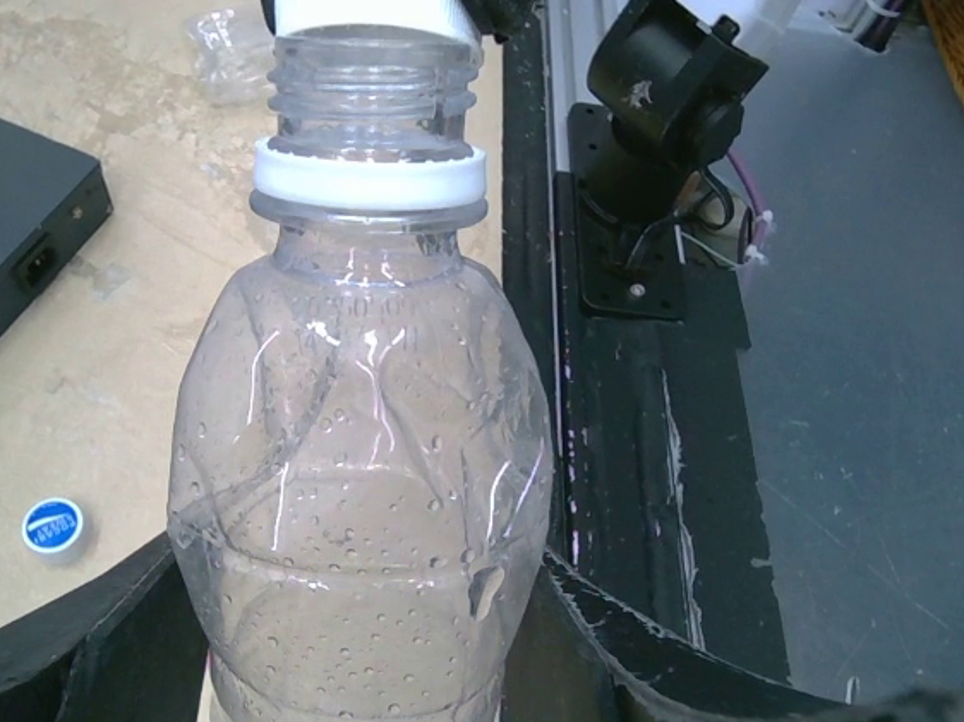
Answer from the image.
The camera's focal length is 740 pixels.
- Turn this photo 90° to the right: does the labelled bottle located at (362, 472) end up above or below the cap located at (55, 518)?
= below
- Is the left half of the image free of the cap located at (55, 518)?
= no
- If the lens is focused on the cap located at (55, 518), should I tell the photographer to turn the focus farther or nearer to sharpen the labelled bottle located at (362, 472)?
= nearer
